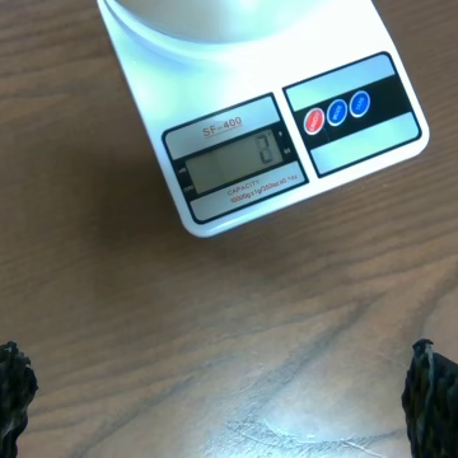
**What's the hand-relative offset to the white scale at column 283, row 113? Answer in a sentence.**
The move is 3.4 centimetres to the right, 2.9 centimetres up and 16.6 centimetres forward.

